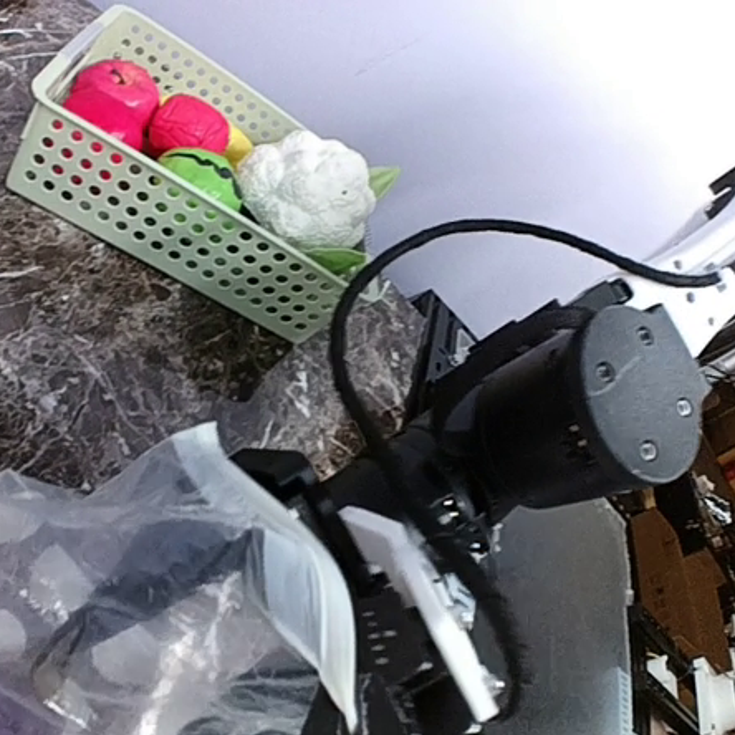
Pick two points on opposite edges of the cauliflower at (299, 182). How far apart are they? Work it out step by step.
True span ≈ 10.5 cm
Opposite edges: (250, 154), (365, 221)
Span in pixels = √((365 − 250)² + (221 − 154)²) = 133 px
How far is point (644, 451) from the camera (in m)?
0.152
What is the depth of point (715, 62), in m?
0.478
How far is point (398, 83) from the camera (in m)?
0.591
